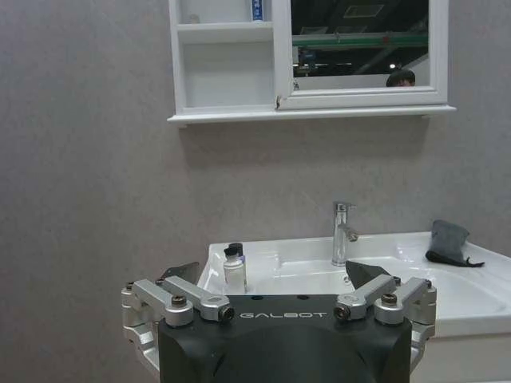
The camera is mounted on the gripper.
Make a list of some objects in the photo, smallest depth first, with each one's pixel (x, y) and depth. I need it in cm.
1. white sink: [471, 342]; 55.3 cm
2. clear bottle: [233, 267]; 61.7 cm
3. chrome faucet: [343, 233]; 92.4 cm
4. gray cloth: [448, 239]; 93.3 cm
5. white mirror cabinet: [233, 60]; 94.8 cm

